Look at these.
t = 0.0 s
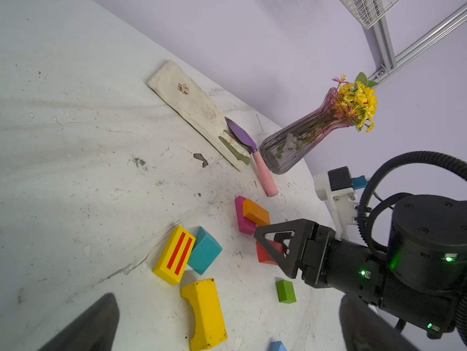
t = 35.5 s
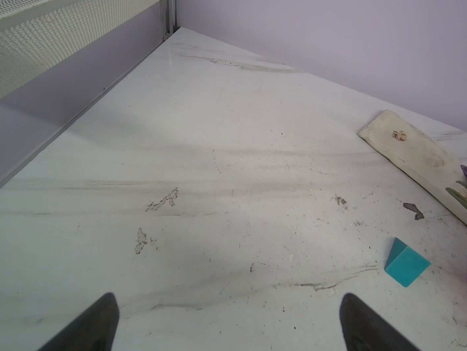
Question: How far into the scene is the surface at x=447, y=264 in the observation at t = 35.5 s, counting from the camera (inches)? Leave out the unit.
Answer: 11.9

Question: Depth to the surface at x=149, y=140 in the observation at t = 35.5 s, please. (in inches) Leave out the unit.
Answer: 13.1

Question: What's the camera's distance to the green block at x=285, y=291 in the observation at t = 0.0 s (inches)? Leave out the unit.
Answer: 14.1

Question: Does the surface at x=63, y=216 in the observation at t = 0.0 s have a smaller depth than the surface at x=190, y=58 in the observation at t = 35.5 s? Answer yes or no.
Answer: Yes

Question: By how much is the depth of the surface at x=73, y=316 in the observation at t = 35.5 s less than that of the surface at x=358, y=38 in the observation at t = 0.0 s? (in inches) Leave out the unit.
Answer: 18.6

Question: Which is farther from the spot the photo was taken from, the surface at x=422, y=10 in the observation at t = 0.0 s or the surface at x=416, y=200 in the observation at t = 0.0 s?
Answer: surface at x=422, y=10 in the observation at t = 0.0 s

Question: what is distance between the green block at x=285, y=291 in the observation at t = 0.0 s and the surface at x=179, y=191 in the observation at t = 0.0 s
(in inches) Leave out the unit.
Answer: 8.9

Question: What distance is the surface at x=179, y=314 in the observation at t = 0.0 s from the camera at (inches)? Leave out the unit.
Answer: 9.2

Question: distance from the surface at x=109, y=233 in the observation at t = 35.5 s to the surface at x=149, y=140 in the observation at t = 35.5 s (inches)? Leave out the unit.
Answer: 5.4

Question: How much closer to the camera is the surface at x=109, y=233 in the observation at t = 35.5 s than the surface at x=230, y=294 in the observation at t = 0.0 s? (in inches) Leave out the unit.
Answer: 1.8

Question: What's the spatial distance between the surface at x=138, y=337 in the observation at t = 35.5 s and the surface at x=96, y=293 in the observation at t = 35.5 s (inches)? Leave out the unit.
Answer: 2.3

